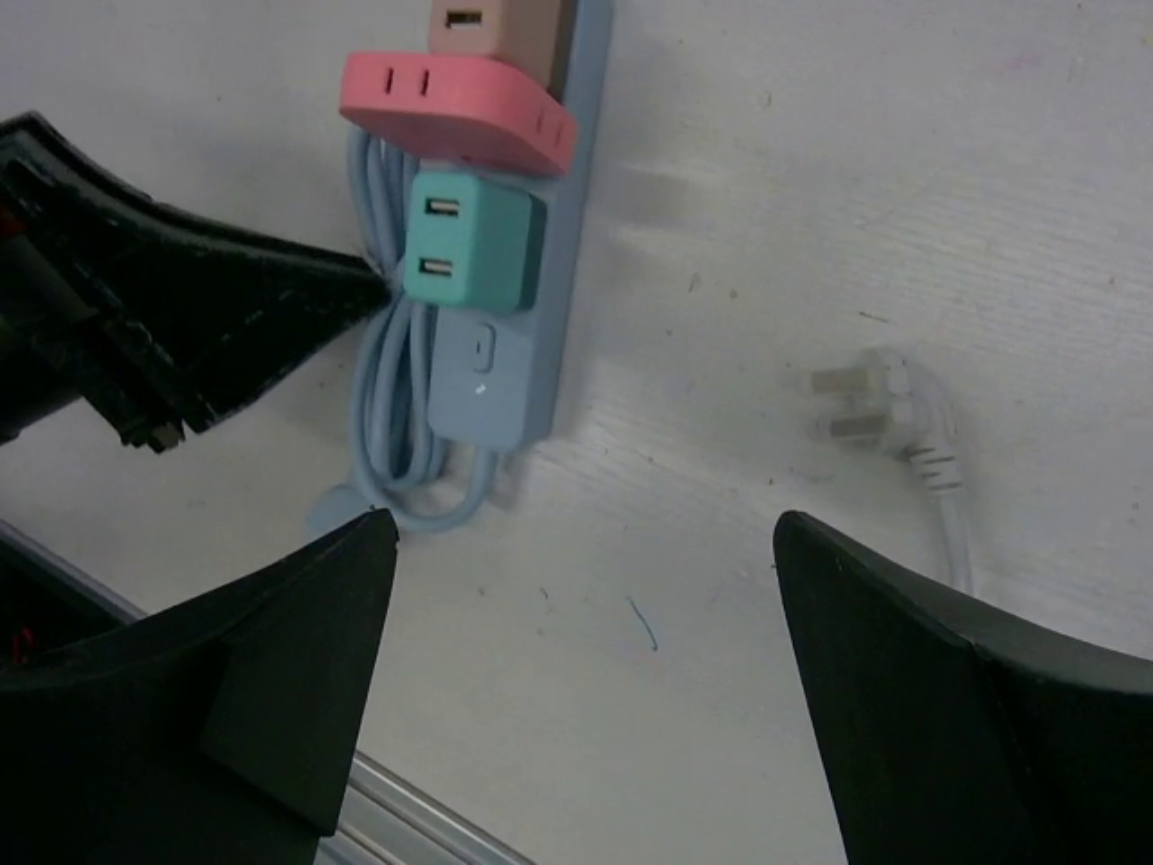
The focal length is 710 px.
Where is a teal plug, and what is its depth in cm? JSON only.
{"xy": [472, 233], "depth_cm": 21.1}
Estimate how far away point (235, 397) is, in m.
0.248
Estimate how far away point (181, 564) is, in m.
0.394
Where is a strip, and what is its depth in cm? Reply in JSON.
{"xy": [559, 271], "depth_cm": 26.1}
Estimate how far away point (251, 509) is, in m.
0.365
